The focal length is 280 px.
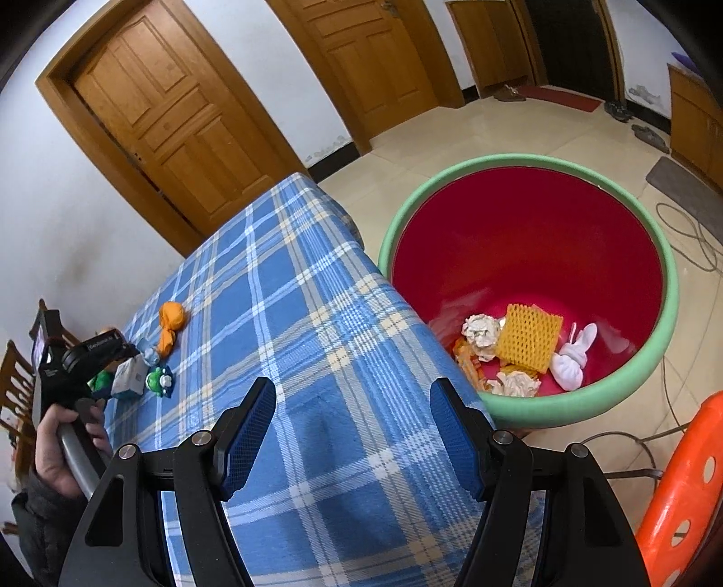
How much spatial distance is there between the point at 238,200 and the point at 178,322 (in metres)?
1.794

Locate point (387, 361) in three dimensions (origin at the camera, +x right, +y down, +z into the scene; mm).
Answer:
(17, 28, 145)

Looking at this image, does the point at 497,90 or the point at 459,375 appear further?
the point at 497,90

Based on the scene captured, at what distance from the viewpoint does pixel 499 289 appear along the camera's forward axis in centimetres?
34.4

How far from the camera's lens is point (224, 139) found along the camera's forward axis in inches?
55.56

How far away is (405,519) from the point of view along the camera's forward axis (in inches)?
3.75

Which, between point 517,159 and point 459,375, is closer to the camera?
point 459,375

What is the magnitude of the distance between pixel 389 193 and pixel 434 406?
4.265 ft

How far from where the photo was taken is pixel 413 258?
262 mm

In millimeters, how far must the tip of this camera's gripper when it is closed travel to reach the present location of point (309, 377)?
43

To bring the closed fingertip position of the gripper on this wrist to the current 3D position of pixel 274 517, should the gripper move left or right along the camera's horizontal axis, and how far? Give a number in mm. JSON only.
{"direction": "left", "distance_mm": 45}

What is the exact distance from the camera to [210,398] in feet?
0.622

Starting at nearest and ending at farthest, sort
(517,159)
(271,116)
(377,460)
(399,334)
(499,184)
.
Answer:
1. (377,460)
2. (399,334)
3. (517,159)
4. (499,184)
5. (271,116)

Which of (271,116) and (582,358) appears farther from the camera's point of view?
(271,116)

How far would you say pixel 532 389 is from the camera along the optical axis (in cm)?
28.9

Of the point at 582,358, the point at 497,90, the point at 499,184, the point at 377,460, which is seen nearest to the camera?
the point at 377,460

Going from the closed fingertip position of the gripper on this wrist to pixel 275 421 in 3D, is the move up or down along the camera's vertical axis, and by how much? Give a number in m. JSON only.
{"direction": "down", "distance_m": 0.031}

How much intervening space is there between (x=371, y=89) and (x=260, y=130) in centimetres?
82.8

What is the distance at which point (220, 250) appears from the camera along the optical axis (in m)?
0.342

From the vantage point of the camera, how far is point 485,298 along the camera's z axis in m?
0.355

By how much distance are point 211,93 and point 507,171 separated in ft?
6.021

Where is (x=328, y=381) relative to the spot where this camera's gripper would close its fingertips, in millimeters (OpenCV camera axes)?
(-17, 4, 25)

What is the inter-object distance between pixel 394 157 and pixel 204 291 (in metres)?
1.514

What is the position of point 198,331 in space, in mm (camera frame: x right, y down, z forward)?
(-159, 23, 251)

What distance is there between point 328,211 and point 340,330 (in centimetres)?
14.7

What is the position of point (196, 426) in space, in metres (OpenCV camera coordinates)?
(-0.125, 0.093, 0.179)

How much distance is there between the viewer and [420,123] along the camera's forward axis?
164.0cm
